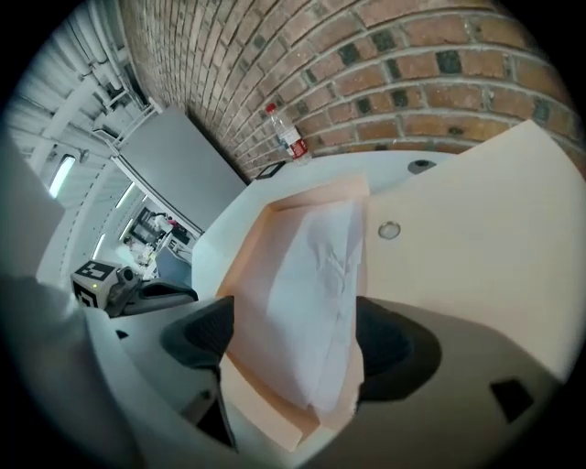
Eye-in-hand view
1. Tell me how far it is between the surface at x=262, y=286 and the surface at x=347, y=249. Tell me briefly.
Approximately 0.148 m.
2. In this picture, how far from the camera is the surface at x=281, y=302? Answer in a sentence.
The depth is 0.185 m.
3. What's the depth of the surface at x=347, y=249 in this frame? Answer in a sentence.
It's roughly 0.182 m from the lens.
